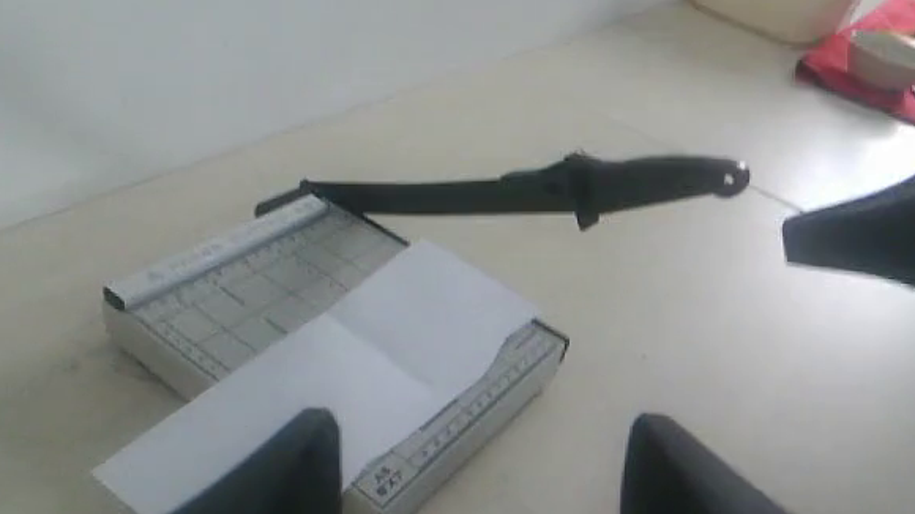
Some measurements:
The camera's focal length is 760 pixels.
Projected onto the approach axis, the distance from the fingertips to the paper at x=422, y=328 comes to 13 inches.
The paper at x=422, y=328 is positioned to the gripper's left.
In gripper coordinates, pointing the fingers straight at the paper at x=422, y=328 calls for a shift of 1 inch left and 5 inches down.
